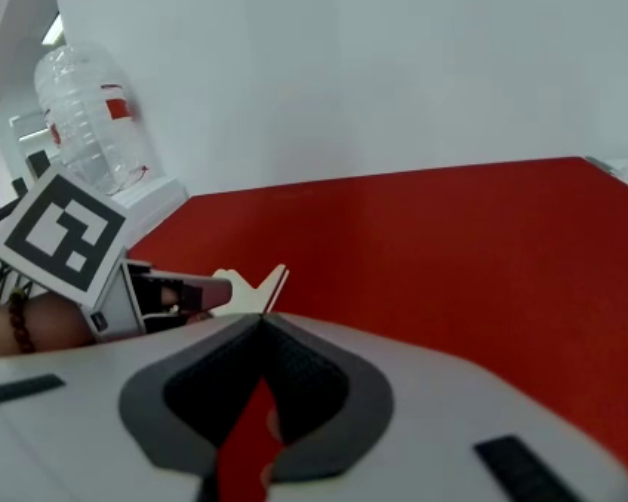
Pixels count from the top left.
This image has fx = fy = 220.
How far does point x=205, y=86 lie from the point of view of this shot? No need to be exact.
Roughly 42 cm.
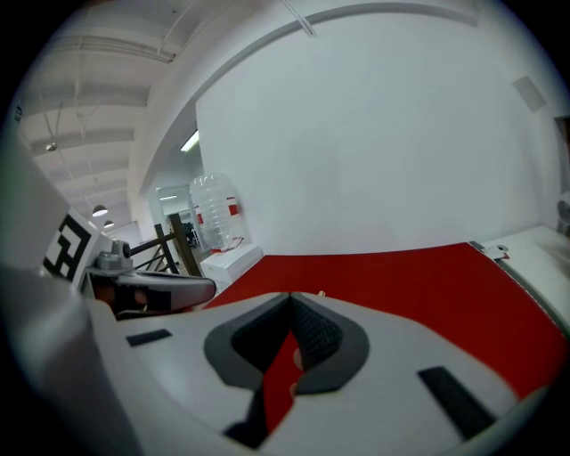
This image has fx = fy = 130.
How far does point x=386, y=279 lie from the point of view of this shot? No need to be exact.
Roughly 41 cm.
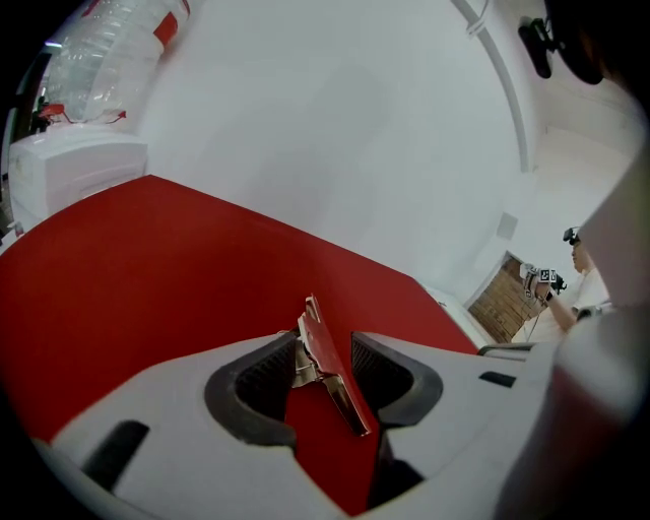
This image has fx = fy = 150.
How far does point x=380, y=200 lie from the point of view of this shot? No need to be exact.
Roughly 50 cm.
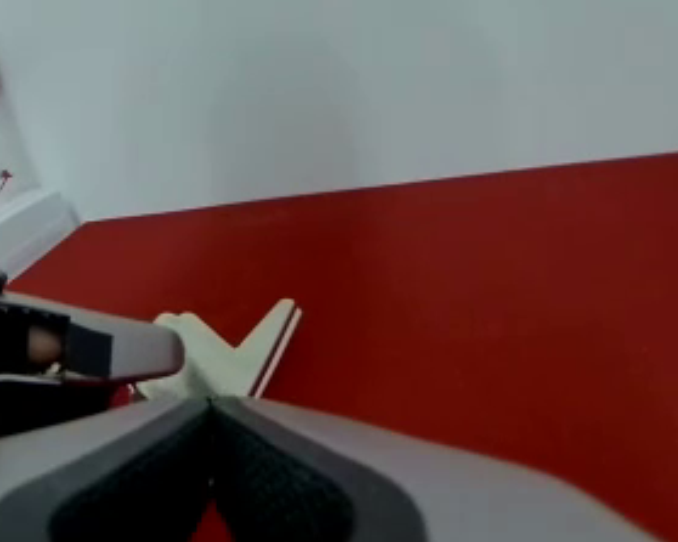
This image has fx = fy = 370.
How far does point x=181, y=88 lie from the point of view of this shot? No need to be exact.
Roughly 46 cm.
